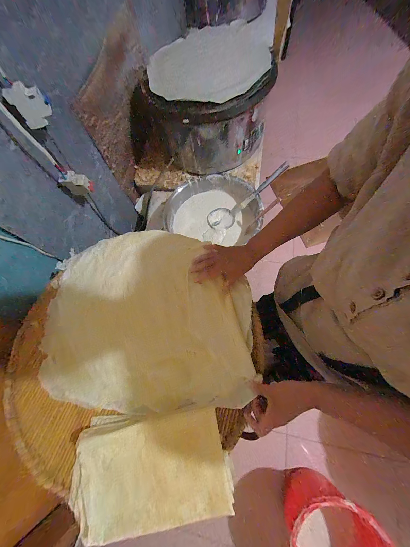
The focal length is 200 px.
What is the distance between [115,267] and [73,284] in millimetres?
120

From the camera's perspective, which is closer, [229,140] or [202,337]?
[202,337]

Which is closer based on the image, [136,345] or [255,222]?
[136,345]

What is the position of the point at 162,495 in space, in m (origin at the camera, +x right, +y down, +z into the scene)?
(-0.079, 0.410, 0.368)

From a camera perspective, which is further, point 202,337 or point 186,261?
point 186,261

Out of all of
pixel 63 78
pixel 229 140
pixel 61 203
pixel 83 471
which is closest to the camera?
pixel 83 471

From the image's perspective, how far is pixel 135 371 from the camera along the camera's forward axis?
46.3cm

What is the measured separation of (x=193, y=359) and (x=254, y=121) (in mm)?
921

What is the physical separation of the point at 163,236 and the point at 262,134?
0.74 metres

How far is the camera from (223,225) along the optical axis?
0.83m

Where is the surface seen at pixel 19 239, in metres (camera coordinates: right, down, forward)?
(-0.522, -0.096, 0.560)

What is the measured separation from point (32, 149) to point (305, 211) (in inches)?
27.83

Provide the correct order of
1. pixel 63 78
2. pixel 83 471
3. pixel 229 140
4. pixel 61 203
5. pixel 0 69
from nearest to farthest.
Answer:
pixel 83 471
pixel 0 69
pixel 63 78
pixel 61 203
pixel 229 140

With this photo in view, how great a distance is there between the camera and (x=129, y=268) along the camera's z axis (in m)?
0.56

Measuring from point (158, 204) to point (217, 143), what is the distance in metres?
0.37

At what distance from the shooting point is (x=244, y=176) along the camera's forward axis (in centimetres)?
95.8

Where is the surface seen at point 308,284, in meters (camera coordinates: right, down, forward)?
(0.224, 0.024, 0.433)

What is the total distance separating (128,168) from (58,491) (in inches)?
42.96

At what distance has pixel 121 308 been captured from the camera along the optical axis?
521mm

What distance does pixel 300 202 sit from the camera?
1.410 feet

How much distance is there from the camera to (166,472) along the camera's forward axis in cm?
37.1

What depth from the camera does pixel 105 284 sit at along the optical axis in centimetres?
54.4

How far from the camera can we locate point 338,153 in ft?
1.08
